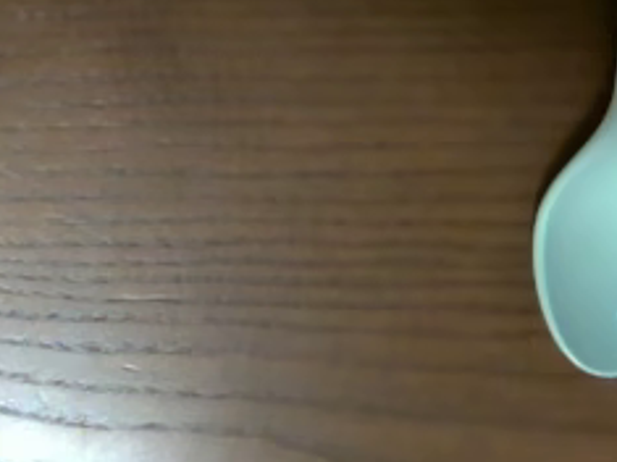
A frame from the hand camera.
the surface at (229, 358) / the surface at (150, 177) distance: 4.7 centimeters
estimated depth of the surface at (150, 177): 19.3 centimeters
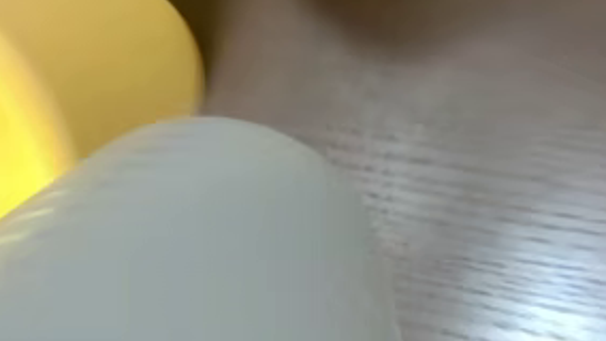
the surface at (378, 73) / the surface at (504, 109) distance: 4.0 centimeters
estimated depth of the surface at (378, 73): 21.3 centimeters
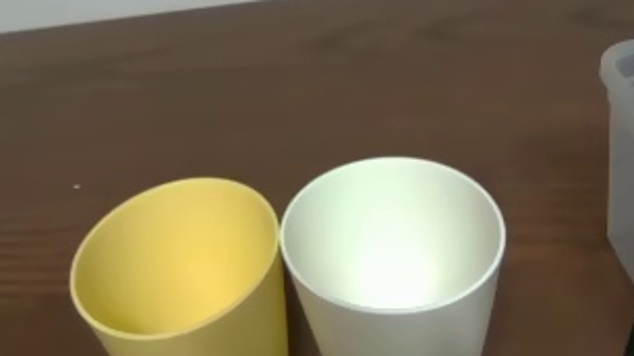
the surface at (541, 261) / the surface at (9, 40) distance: 52.7 centimeters
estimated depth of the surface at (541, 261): 32.8 centimeters
